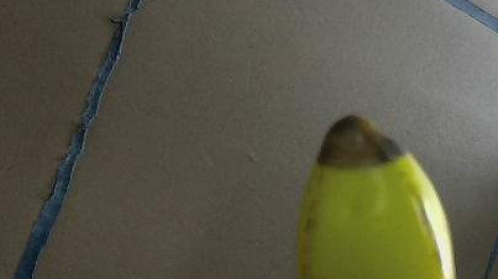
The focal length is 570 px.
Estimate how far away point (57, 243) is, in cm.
31.5
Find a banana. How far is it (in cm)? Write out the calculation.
Pixel: (375, 247)
Edge pixels: (298, 247), (450, 241)
Size in pixels = √((450 - 298)² + (247 - 241)²) = 152 px
True size ≈ 3.6 cm
Depth = focal length · true size / size in pixels = 570 · 3.6 / 152 = 13.5 cm
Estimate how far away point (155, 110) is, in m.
0.334
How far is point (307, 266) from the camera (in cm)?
13.5
